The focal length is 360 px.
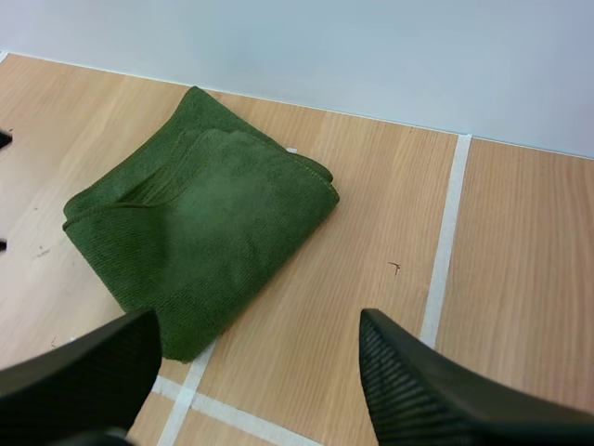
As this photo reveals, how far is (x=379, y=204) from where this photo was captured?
0.33 metres

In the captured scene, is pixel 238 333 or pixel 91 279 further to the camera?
pixel 91 279

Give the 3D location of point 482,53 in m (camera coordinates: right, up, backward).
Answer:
(0.139, 0.133, -0.274)

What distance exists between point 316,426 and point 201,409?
8.8 centimetres

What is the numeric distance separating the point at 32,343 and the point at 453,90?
42.7 cm

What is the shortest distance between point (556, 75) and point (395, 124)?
139 mm

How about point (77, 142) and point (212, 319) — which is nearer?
point (212, 319)

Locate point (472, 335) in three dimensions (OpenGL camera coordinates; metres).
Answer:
(0.132, -0.084, -0.275)

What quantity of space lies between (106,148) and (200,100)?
0.12 m

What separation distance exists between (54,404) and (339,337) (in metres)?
0.24

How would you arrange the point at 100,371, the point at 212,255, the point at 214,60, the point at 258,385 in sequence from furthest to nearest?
the point at 214,60 > the point at 212,255 > the point at 258,385 > the point at 100,371

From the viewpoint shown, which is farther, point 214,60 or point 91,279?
point 214,60

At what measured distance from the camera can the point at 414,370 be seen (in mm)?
76

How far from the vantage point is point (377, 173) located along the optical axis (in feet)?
1.14

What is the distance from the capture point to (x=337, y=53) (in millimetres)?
319

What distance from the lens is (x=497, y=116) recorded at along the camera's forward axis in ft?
1.06

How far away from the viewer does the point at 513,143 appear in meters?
0.34

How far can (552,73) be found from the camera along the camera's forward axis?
0.886ft

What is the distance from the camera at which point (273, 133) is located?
38.3 cm

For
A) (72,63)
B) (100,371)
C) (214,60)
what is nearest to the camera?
(100,371)

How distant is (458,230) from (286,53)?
22.8 cm

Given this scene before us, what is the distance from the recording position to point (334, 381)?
0.27m

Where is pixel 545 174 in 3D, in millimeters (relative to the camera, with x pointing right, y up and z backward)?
(224, 48, -326)
